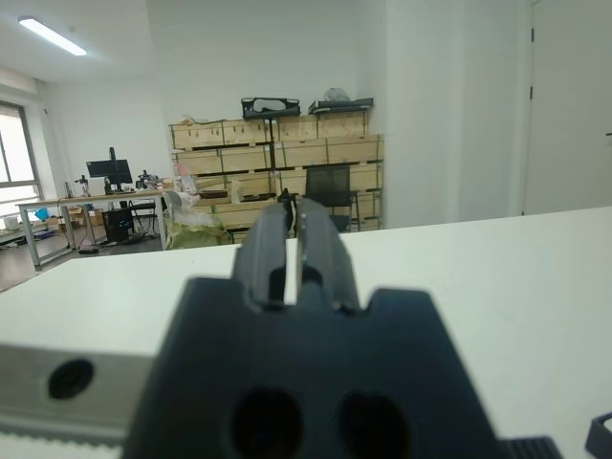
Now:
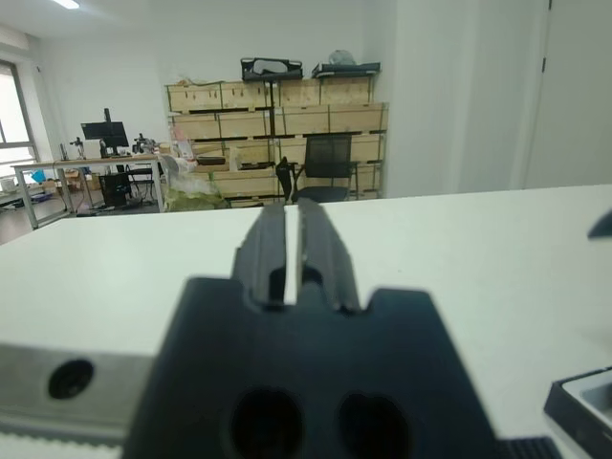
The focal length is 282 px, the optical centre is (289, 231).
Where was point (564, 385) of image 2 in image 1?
[605, 423]
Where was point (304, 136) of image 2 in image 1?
[304, 168]
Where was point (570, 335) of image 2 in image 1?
[600, 367]
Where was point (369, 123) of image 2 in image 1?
[366, 154]
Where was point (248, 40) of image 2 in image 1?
[247, 82]
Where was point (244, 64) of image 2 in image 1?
[244, 103]
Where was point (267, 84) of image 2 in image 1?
[266, 121]
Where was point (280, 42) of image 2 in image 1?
[278, 82]
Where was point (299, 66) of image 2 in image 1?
[297, 103]
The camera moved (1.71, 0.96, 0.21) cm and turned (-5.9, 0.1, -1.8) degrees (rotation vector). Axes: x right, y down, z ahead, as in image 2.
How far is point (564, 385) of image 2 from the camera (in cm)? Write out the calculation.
In image 1: (605, 423)
Lens distortion: too large to triangulate
Depth by eye ≈ 14.7 cm
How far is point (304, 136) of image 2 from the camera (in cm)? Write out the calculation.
In image 1: (304, 168)
Lens distortion: small
With the camera's turn undone = (304, 168) rotated by (5.9, -0.1, 1.8) degrees = (306, 137)
Parallax in x = 306 - 304 = 2 px, too small to triangulate
Depth by eye ≈ 251.0 cm
